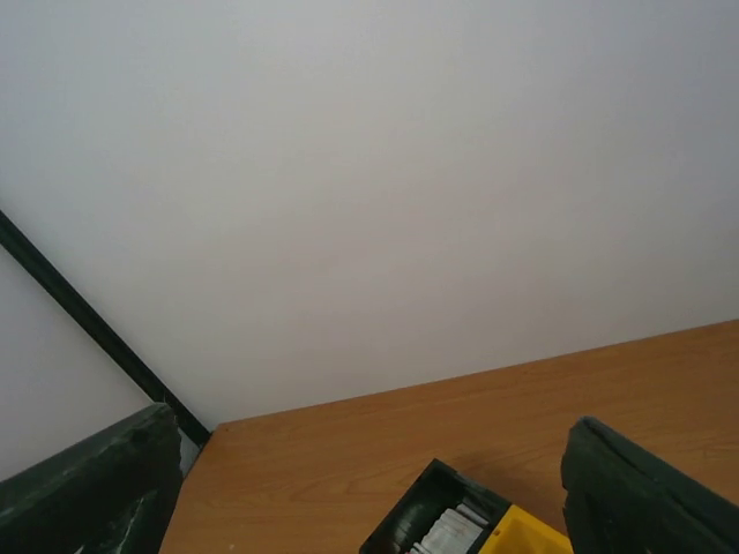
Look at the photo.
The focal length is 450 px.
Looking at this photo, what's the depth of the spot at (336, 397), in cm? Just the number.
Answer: 92.1
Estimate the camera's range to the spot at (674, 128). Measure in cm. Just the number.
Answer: 51.7
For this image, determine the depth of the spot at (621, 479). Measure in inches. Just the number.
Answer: 2.9
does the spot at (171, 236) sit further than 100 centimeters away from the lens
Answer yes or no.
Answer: No
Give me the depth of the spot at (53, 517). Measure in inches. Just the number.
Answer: 2.4
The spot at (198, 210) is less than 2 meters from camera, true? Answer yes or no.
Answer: Yes
